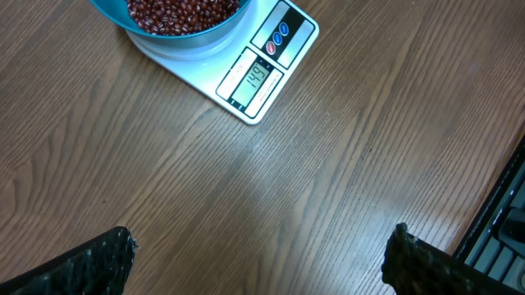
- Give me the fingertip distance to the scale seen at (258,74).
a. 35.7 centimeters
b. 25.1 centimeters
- b.
